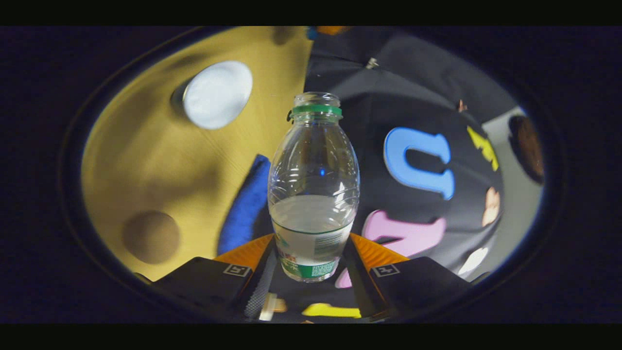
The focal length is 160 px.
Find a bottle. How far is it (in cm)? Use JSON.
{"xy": [314, 179], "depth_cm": 8.6}
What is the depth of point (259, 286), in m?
0.063
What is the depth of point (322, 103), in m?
0.087
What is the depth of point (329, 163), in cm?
8.6
